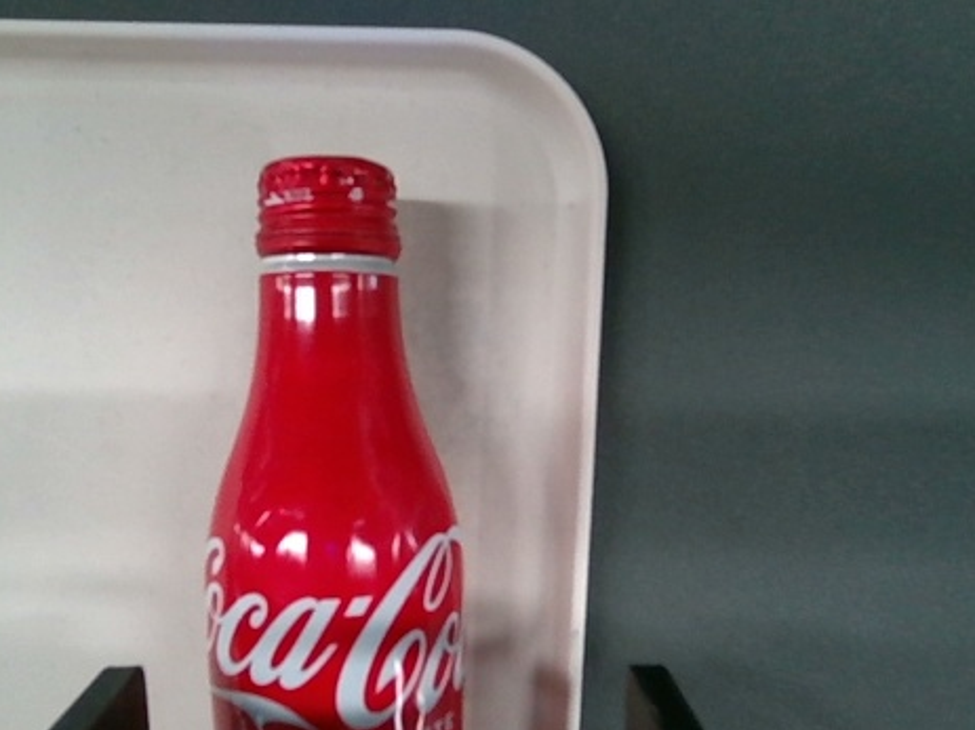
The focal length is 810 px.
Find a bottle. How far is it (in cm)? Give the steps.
Position in the image: (335, 592)
Opposite edges: (211, 532), (453, 530)
Span in pixels = √((453 − 211)² + (532 − 530)²) = 242 px
True span ≈ 4.4 cm
Distance from the camera = focal length × true span ÷ span in pixels = 810 × 4.4 ÷ 242 = 14.7 cm
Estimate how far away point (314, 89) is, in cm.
18.6
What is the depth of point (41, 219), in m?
0.19
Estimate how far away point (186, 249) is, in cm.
18.9
